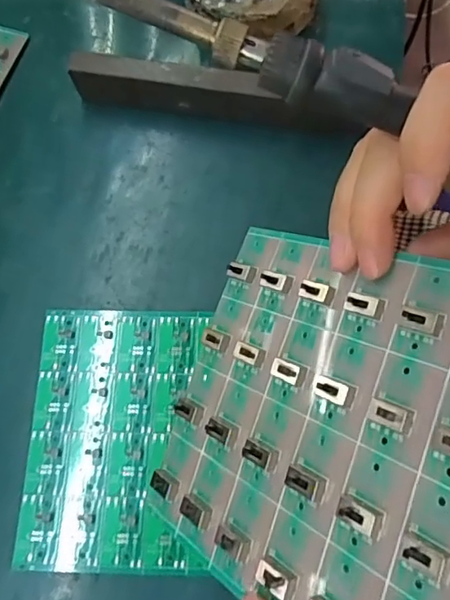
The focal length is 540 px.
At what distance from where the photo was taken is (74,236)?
0.317 m

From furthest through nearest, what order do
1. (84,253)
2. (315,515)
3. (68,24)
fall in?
(68,24), (84,253), (315,515)

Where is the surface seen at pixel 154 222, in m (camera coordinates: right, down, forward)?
(-0.042, -0.046, 0.318)

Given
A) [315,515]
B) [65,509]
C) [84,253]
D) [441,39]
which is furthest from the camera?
[441,39]

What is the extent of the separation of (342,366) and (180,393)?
127mm

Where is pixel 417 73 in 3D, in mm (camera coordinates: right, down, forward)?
(276, -324, 737)

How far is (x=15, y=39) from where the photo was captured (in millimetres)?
346

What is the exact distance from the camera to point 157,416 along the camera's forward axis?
292 mm

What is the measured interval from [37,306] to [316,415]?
0.598ft

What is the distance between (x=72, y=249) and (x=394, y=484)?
0.723 ft

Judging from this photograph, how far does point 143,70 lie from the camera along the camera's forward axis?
307 mm

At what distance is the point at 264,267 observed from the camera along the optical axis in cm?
22.7

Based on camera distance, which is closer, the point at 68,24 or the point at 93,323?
the point at 93,323

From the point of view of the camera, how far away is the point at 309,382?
194mm

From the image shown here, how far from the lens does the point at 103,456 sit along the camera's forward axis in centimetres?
29.1

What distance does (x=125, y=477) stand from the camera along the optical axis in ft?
0.944

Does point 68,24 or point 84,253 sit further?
point 68,24

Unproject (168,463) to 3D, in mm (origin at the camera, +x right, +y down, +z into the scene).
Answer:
(-23, 66, 234)

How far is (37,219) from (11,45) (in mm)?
127

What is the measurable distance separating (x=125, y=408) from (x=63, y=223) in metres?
0.112

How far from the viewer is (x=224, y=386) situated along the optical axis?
0.727 feet

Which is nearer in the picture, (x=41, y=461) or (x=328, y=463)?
(x=328, y=463)

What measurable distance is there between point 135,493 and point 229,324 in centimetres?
11.2
